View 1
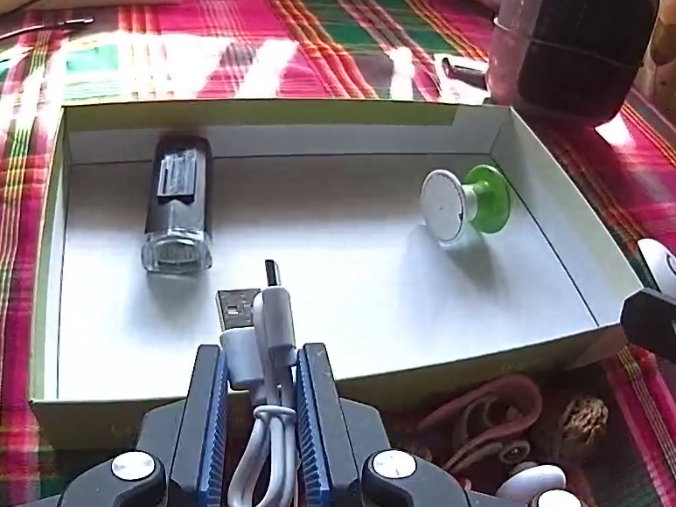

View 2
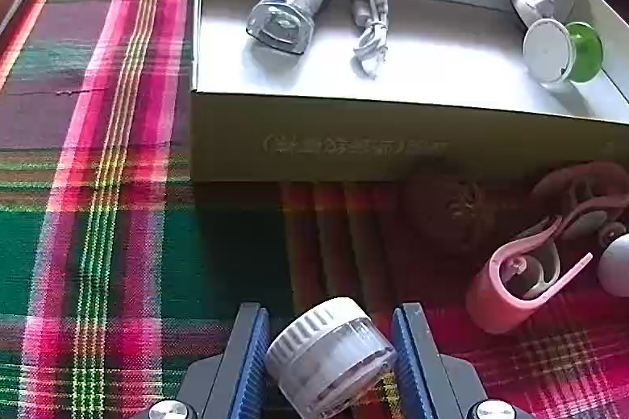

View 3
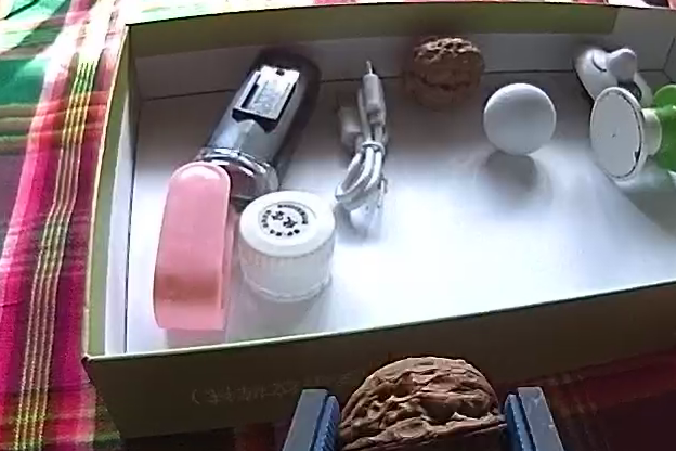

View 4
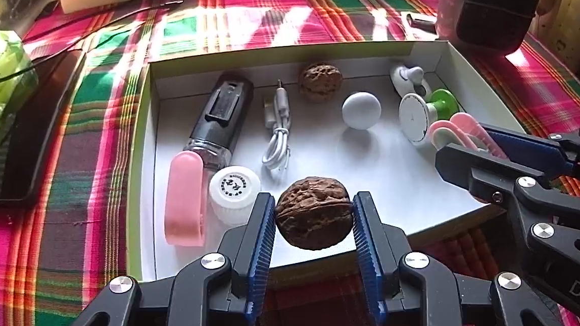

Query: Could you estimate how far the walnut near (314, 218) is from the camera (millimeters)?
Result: 107 millimeters
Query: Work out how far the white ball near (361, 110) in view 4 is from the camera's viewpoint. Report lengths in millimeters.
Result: 198 millimeters
